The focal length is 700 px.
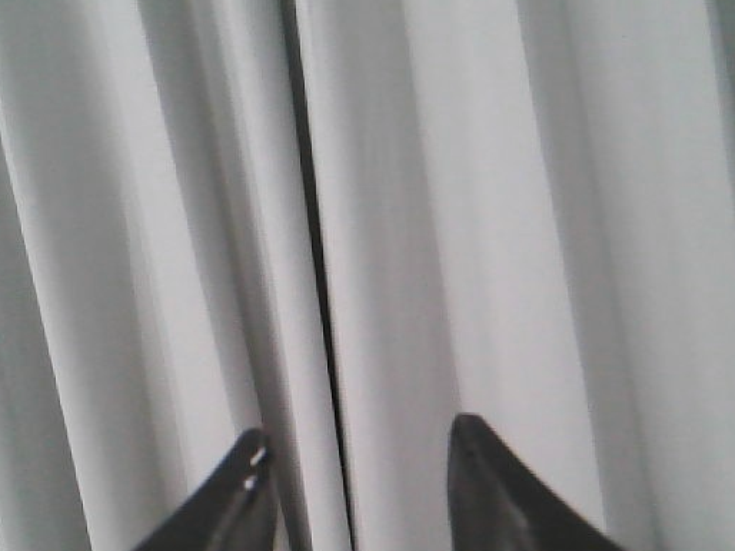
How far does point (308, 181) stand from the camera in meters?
0.66

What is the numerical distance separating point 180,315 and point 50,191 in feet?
0.53

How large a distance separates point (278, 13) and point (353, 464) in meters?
0.42

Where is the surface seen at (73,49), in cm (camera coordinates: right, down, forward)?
(-26.5, -20.4, 63.7)

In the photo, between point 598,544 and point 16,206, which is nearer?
point 598,544

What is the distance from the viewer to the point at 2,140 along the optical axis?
621mm

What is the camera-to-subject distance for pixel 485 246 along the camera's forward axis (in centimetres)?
66.2

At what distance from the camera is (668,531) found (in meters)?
0.69

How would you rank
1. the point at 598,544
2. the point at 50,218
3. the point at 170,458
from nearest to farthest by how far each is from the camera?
1. the point at 598,544
2. the point at 50,218
3. the point at 170,458

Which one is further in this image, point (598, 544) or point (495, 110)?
point (495, 110)

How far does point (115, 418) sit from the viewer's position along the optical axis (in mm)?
663

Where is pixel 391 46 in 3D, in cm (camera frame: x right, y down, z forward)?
(2.2, -21.1, 65.5)

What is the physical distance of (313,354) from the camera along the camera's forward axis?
64.4 centimetres

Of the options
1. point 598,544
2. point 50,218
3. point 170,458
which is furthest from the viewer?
point 170,458

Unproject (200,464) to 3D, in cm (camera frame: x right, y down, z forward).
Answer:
(-15.5, 17.6, 65.4)

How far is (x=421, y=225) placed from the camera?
0.68 meters

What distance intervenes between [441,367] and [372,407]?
0.278ft

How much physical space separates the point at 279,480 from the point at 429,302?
8.86 inches

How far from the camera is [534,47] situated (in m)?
0.63

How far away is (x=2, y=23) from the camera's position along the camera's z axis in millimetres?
618

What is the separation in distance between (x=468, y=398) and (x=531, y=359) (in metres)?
0.08

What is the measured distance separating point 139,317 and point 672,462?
1.751 ft

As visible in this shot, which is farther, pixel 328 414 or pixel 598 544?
pixel 328 414
